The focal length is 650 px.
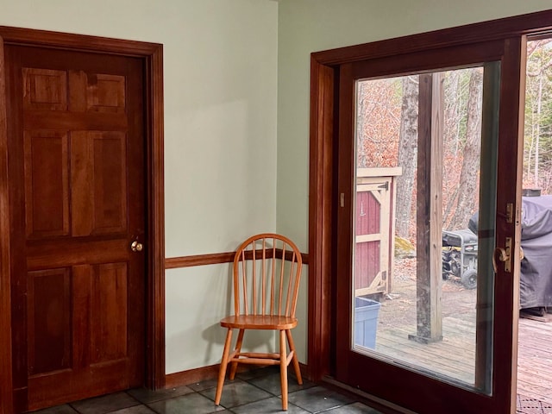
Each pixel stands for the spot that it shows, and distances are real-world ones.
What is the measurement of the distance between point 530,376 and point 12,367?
3.21 metres

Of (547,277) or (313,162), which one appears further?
(547,277)

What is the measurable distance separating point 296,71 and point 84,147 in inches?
54.1

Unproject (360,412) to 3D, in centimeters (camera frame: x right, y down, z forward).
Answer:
(45, 111, 350)

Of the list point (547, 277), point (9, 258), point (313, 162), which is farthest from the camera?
point (547, 277)

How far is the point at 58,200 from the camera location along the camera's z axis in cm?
348

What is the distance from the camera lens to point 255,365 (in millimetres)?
4199

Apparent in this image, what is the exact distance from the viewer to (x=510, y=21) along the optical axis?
9.39ft

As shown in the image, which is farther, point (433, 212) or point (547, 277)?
point (547, 277)

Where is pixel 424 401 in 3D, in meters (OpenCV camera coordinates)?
(0.78, 1.03, 3.42)

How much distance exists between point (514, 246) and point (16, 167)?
248 centimetres

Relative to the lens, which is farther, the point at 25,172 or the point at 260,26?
the point at 260,26

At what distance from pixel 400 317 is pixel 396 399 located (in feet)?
1.47

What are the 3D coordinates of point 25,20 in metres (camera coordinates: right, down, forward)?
(-1.24, -0.93, 3.21)

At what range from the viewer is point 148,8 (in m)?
3.61

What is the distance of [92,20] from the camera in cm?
342

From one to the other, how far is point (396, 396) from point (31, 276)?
2.08 m

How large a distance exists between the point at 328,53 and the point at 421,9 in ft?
2.25

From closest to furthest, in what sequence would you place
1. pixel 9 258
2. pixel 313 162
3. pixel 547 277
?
pixel 9 258
pixel 313 162
pixel 547 277

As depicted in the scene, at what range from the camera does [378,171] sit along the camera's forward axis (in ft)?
12.1

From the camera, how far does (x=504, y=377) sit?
3023 millimetres

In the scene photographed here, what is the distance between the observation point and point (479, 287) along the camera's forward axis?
10.3ft

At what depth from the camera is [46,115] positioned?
3.40 meters
